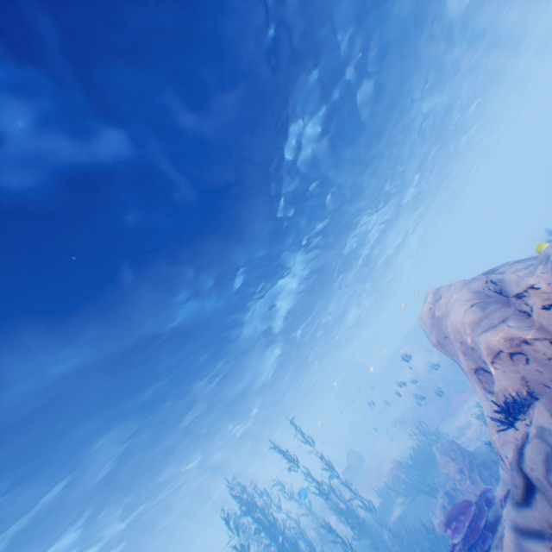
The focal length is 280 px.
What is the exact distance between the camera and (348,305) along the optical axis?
1254 inches

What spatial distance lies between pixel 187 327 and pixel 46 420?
5.52m

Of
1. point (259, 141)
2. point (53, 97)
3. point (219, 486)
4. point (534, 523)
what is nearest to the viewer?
point (534, 523)

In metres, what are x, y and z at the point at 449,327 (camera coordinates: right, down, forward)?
(4.62, 1.37, 7.34)

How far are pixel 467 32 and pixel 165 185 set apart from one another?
860 inches

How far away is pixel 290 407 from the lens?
38344 millimetres

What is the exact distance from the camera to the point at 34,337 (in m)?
7.64

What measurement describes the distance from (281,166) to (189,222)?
456 centimetres

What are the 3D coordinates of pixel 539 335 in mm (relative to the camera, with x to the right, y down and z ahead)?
(4717, 1058, 4941)

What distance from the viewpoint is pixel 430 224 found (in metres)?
43.4

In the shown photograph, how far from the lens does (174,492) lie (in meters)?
22.4

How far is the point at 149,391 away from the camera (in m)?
12.8

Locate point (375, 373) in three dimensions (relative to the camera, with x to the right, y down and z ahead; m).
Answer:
(16.66, 16.37, 46.16)

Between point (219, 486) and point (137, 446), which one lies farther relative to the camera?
point (219, 486)

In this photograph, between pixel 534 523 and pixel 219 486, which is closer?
pixel 534 523

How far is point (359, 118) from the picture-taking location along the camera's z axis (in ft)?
44.4

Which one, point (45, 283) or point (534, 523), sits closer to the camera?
point (534, 523)

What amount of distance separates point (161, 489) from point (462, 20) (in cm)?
3604

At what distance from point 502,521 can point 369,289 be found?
104 ft

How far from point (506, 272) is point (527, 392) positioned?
302cm

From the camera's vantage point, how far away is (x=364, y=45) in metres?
11.1

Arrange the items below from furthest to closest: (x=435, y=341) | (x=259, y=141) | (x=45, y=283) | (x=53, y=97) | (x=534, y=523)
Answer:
(x=259, y=141) → (x=435, y=341) → (x=45, y=283) → (x=53, y=97) → (x=534, y=523)

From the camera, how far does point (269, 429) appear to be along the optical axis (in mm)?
36188
